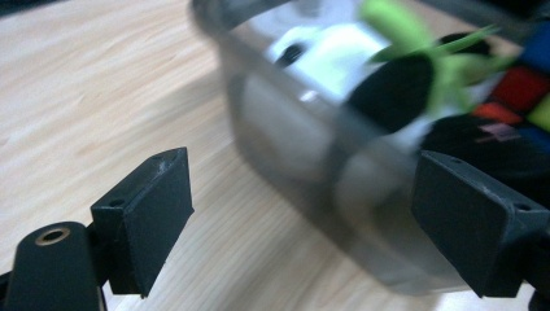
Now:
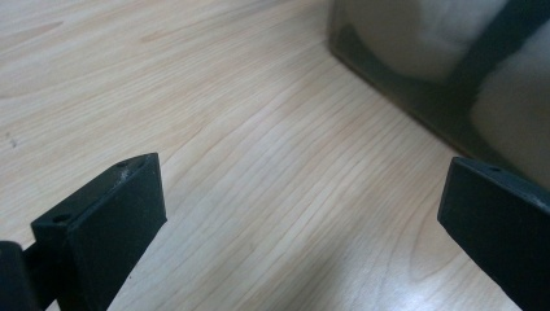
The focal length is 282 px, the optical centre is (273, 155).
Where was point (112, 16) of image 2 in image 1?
[52, 130]
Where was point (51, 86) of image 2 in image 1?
out of view
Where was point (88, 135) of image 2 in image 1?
hidden
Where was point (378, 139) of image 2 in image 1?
[270, 232]
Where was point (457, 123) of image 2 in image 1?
[325, 219]
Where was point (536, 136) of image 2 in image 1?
[365, 239]
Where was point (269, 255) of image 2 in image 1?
out of view
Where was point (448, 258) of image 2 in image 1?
out of view
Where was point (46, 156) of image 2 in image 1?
out of view
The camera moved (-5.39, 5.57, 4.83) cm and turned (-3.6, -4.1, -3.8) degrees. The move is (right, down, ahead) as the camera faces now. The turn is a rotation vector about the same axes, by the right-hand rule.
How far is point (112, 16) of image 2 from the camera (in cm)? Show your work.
In image 1: (52, 130)
Lens distortion: small
Corrected for the turn = (52, 130) rotated by (3.6, 4.1, 3.8) degrees = (84, 100)
Shift in y = 100 - 16 = 84 px
Pixels from centre = 100 - 155 = -55 px
Depth = (focal length * move down - pixels from centre * move ahead) / shift = (282 * 5.57 - (-55) * 4.83) / 84 = (1570.74 - (-265.65)) / 84 = 1836.39 / 84 = 21.9 cm
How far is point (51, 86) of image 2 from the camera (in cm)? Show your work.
In image 1: out of view, so can't triangulate
Depth: about 17.4 cm
